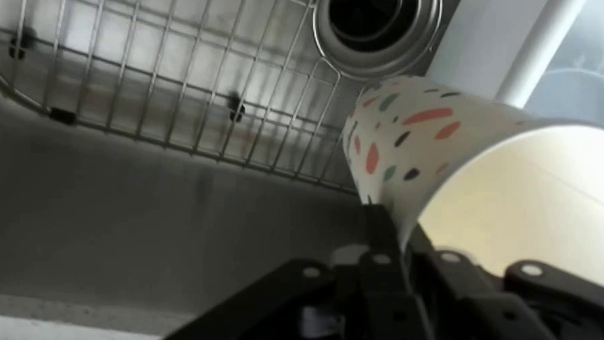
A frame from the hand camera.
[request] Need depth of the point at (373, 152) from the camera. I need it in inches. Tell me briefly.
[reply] Looking through the camera, the point at (373, 152) is about 7.4 in away.
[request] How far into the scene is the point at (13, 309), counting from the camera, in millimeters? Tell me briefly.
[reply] Relative to the camera, the point at (13, 309) sits at a depth of 273 mm.
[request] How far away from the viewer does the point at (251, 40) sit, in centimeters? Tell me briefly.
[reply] The distance between the lens and the point at (251, 40) is 45.9 cm.
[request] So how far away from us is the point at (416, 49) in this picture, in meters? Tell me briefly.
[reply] The point at (416, 49) is at a depth of 0.491 m.
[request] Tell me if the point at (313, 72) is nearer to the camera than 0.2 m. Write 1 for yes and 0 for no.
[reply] 0
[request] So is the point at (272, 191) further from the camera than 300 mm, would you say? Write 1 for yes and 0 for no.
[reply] 1
